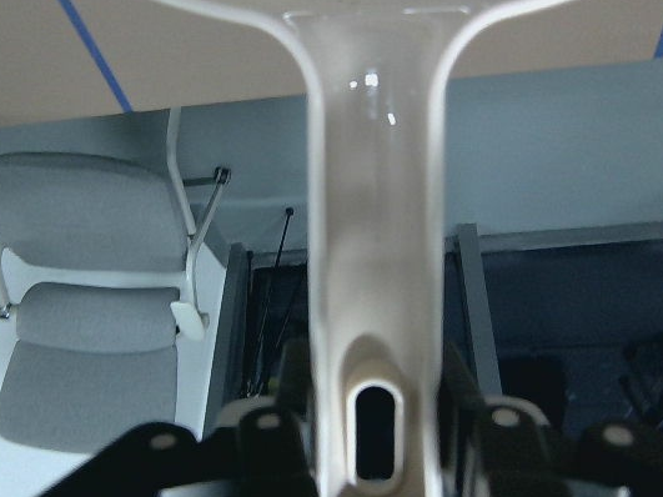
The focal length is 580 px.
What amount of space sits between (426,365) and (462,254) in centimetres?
171.8

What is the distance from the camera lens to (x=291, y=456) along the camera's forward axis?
96 millimetres

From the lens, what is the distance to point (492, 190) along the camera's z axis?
1649 millimetres

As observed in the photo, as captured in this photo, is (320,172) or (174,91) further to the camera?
(174,91)

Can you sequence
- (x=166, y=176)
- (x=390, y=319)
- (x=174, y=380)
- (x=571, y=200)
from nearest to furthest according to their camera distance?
(x=390, y=319) < (x=166, y=176) < (x=174, y=380) < (x=571, y=200)

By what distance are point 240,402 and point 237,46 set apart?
41.7 centimetres

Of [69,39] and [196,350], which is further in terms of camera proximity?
[196,350]

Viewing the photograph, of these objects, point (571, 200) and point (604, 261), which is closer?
point (571, 200)

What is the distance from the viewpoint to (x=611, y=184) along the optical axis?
1.611 meters

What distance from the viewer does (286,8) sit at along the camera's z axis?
0.495 ft

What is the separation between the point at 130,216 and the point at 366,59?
4.138 feet

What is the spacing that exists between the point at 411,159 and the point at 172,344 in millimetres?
1412

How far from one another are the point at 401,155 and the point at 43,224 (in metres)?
1.398

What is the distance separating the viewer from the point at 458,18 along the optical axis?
0.486 ft

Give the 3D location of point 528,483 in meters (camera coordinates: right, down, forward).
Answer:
(0.030, 0.036, 0.088)

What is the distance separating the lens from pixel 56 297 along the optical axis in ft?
4.930

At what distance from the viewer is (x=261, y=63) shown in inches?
19.30

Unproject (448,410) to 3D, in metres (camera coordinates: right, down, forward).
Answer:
(0.026, 0.036, 0.128)

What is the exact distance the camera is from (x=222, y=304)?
1.865 metres

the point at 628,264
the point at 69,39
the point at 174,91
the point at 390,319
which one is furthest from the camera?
the point at 628,264

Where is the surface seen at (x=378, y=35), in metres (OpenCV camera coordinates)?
(0.012, -0.055, 0.147)

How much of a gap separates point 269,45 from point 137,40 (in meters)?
0.108

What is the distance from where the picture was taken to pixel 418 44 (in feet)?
0.482
